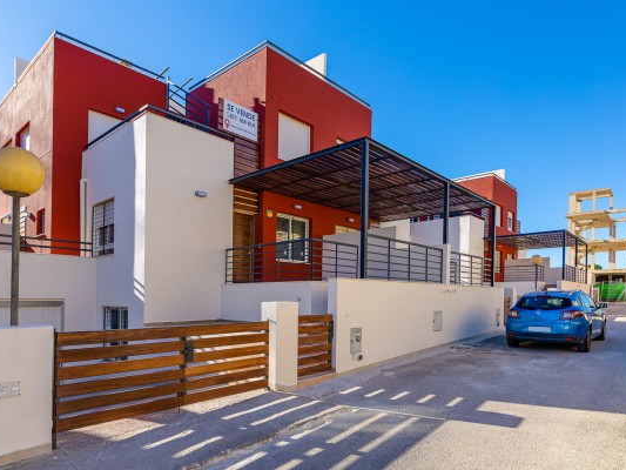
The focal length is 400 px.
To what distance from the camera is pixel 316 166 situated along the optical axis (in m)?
9.46

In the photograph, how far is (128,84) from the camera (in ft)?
41.4

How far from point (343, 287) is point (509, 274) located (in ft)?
74.1

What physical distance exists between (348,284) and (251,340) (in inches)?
87.7

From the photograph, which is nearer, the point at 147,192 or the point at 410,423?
the point at 410,423

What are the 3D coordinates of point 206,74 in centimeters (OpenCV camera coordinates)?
(-374, -559, 1391)

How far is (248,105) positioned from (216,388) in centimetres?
881

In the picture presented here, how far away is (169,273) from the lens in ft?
29.9

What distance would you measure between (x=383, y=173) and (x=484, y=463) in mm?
7314

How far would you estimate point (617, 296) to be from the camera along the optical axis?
35.6 metres

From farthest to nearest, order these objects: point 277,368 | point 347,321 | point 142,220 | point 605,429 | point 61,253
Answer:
point 61,253
point 142,220
point 347,321
point 277,368
point 605,429

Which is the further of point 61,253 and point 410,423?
point 61,253

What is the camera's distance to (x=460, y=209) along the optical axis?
1455 centimetres

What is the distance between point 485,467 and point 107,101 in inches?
515

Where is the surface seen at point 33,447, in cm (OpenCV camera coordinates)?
(-265, 201, 371)

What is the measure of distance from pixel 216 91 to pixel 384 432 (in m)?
12.1

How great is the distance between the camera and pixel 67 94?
36.9 feet

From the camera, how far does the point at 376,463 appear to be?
3.71 metres

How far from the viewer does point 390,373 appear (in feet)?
24.9

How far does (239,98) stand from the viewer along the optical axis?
487 inches

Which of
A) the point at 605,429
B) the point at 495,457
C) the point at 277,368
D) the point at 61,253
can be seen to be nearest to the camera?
the point at 495,457

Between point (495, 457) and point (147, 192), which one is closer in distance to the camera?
point (495, 457)

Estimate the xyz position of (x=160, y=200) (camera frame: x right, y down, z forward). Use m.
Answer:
(-3.47, -0.79, 9.01)
